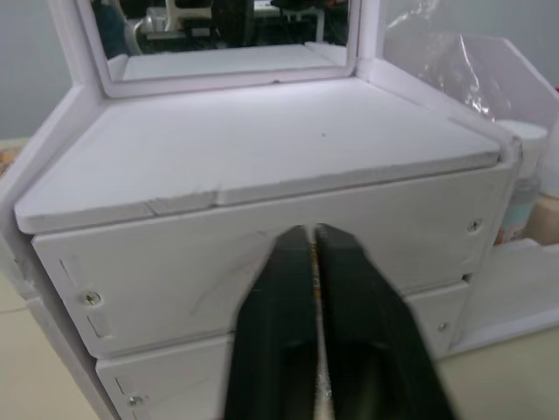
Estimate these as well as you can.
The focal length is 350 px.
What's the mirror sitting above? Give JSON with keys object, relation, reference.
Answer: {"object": "mirror", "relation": "above", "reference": "flat white top panel"}
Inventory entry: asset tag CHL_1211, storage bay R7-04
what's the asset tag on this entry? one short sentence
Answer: The asset tag is CHL_1211.
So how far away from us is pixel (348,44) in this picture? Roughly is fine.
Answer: 22 cm
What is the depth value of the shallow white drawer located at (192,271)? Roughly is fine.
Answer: 10 cm
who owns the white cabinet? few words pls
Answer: Can't tell from the photo.
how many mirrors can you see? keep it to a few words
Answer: Just one mirror.
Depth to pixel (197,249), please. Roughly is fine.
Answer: 10 cm
